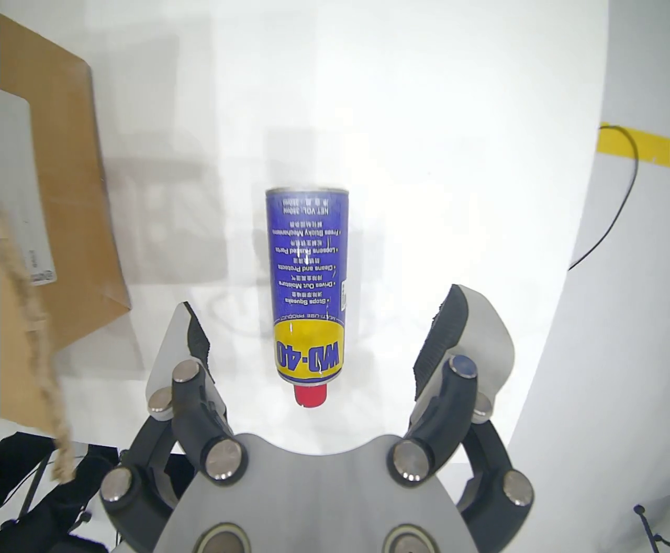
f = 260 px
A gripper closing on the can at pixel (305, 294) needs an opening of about 2.4 inches.
